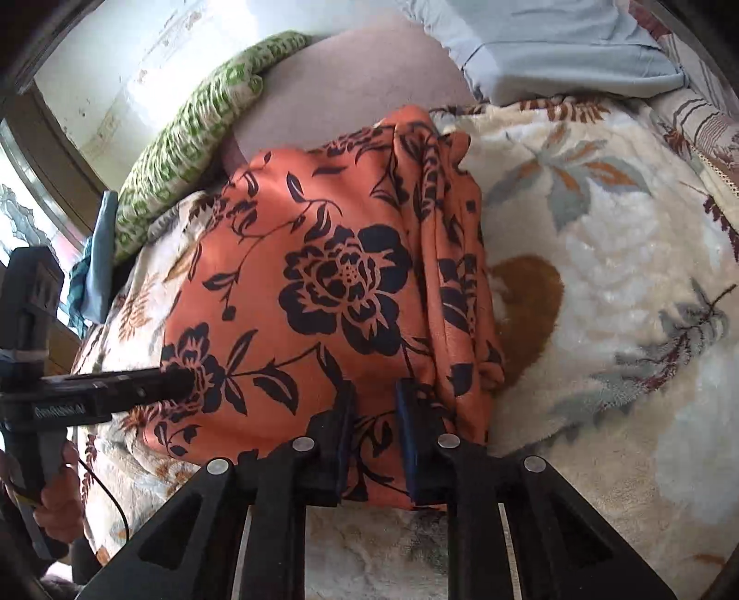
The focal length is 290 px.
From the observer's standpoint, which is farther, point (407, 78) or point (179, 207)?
point (179, 207)

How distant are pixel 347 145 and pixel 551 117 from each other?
0.249 meters

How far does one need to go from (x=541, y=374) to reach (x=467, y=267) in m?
0.064

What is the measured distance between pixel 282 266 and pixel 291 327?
3.2cm

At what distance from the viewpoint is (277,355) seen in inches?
4.69

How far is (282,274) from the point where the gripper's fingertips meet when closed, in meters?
0.073

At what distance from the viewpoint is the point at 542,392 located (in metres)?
0.109

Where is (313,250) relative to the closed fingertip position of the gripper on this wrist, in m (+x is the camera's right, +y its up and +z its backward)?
(-0.032, 0.069, -0.006)

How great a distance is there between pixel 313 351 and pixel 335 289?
0.099 feet

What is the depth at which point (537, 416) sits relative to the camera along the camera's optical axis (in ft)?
0.329

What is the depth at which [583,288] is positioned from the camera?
134 millimetres

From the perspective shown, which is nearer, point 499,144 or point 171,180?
point 499,144

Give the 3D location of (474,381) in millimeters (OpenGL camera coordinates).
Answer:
(38, -25, -104)

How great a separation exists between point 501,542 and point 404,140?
17.9 cm

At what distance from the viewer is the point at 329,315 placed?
0.124 metres

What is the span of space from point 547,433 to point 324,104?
516mm

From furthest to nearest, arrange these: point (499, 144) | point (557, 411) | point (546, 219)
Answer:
point (499, 144), point (546, 219), point (557, 411)

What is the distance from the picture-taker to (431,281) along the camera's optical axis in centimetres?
11.6

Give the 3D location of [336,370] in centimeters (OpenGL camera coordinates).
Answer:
(-1.6, -2.3, -11.7)

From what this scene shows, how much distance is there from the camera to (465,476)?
6.2 cm

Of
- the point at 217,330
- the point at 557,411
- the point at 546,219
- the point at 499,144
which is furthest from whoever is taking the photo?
the point at 499,144

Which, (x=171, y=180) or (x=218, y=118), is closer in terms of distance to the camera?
(x=218, y=118)

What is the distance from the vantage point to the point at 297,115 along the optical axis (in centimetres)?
39.4

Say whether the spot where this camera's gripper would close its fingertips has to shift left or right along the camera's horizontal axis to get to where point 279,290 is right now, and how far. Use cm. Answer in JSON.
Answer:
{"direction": "left", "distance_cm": 4.6}

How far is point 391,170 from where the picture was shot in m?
0.137

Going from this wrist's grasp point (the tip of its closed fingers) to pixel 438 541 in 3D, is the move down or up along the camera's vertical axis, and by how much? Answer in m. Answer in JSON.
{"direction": "down", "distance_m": 0.061}

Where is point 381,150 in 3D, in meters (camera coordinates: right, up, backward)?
(0.004, 0.093, -0.141)
